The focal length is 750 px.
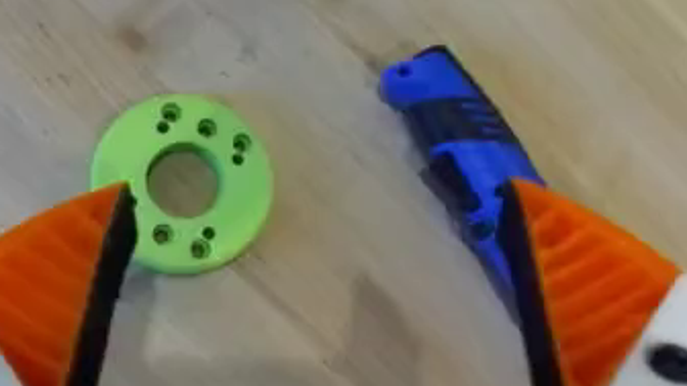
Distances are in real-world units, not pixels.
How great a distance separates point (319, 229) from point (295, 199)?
21mm

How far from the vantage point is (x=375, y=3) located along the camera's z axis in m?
0.436

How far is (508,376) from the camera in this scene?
16.66 inches

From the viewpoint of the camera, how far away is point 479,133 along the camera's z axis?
1.301 ft

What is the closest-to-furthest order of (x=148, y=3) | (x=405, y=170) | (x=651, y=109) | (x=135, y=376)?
(x=135, y=376) < (x=148, y=3) < (x=405, y=170) < (x=651, y=109)

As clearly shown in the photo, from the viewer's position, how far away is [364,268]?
40.6 cm

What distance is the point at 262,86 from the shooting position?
1.325ft

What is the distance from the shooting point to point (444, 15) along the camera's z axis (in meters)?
0.449

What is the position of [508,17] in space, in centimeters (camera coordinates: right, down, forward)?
(10.2, -10.9, 46.5)

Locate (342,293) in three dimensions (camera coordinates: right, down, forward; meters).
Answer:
(-0.001, 0.053, 0.400)

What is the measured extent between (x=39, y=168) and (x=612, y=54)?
0.354m

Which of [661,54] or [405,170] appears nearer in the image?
[405,170]

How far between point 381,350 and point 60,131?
0.200m

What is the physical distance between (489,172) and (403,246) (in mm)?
63

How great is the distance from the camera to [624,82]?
485 millimetres

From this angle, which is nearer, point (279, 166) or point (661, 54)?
point (279, 166)

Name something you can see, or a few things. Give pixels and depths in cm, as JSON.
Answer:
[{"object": "disc", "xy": [180, 182], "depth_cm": 37.6}, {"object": "screwdriver", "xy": [456, 150], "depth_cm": 39.6}]

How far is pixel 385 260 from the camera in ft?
1.348
